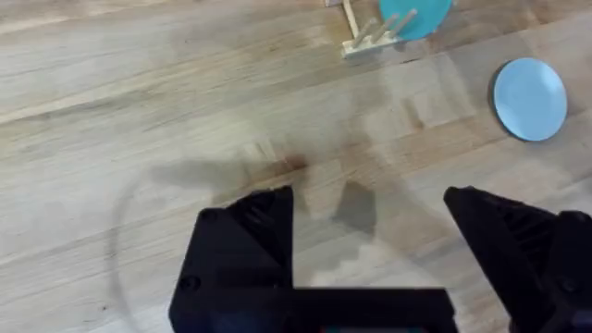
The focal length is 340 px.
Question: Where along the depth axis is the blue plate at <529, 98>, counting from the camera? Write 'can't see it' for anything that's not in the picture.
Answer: Around 0.459 m

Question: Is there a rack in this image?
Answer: Yes

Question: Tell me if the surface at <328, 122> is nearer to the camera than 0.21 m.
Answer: No

